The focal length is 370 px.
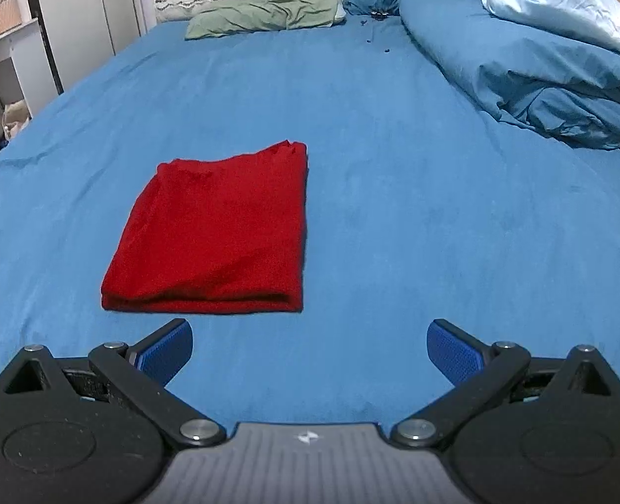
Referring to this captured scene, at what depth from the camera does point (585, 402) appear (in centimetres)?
5.7

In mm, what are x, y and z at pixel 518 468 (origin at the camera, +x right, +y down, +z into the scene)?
(33, 35, 45)

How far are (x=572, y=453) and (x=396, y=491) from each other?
0.106ft

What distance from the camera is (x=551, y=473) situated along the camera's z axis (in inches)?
1.65

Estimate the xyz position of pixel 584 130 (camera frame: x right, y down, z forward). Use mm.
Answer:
(557, -245, 569)

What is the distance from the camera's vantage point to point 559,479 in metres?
0.04

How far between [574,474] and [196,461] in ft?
0.20

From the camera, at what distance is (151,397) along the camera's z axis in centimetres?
6.9

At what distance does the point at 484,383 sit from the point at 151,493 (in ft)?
0.23

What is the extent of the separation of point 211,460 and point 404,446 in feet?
0.11

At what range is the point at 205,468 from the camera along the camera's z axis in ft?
0.16

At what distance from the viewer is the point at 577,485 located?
0.04 m

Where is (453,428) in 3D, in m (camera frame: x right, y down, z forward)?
(0.027, 0.033, 0.060)

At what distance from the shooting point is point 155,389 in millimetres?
72

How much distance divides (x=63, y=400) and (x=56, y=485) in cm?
2.4

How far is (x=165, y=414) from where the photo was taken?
0.209 ft

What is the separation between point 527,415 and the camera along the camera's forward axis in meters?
0.06

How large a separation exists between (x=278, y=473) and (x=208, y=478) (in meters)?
0.01
